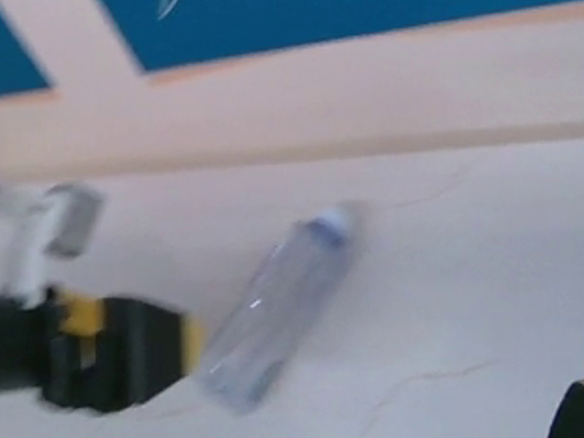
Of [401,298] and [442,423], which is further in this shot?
[401,298]

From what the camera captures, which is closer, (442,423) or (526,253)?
(442,423)

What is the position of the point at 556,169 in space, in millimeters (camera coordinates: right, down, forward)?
(209, -42, 623)

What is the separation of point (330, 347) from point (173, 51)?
317 millimetres

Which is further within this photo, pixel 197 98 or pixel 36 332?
pixel 197 98

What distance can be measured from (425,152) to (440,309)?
174mm

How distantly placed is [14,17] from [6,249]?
0.278m

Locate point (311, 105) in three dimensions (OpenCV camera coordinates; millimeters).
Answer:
(18, -108, 702)

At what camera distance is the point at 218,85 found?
28.21 inches

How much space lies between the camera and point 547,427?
48.7 cm

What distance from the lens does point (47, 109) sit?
2.698 feet

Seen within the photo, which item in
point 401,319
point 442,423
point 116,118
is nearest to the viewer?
point 442,423

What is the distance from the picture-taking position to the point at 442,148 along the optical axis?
686 mm

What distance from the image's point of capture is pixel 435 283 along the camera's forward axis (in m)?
0.589

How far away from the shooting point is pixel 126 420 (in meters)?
0.605

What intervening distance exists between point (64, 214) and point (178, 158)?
0.392 meters

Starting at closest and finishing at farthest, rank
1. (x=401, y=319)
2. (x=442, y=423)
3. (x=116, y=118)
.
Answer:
(x=442, y=423) < (x=401, y=319) < (x=116, y=118)

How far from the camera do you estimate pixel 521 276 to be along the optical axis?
56.6 cm

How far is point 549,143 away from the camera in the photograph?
0.644 m

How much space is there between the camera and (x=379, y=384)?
1.794 ft

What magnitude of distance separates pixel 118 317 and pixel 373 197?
0.325 meters

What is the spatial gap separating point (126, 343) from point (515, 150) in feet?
1.282

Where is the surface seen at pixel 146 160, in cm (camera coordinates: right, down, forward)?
(-16.8, -6.8, 83.7)
